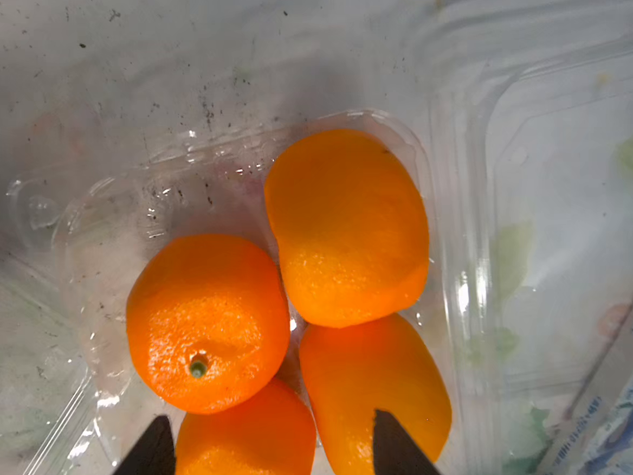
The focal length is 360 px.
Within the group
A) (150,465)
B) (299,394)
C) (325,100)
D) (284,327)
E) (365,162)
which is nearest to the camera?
(150,465)

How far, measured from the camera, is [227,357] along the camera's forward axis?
0.474ft

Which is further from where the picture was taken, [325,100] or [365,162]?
[325,100]

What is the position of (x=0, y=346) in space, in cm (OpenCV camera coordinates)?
(-18.9, 6.1, 19.4)

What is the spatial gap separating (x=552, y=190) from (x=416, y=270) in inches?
4.55

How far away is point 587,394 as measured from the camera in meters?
0.244

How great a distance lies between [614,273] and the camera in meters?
0.226

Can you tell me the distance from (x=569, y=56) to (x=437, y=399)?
6.29 inches

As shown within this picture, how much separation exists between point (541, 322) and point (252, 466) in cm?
17.4

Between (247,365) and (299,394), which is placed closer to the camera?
(247,365)

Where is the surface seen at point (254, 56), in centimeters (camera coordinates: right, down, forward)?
(-3.1, -8.1, 17.0)

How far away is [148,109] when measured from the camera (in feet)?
0.557

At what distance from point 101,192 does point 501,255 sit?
21.6 cm

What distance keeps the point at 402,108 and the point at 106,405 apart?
23.3 cm

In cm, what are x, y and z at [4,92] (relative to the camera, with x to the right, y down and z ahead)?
(-15.7, -6.7, 15.8)

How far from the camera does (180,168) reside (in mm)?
180

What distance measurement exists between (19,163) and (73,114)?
4.0cm

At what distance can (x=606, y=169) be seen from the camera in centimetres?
20.7

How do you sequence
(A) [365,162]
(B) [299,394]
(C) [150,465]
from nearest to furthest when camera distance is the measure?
(C) [150,465], (A) [365,162], (B) [299,394]

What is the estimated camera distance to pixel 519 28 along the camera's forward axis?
182 mm

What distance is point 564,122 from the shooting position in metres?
0.198

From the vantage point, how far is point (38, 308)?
0.191 metres

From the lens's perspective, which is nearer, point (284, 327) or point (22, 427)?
point (284, 327)
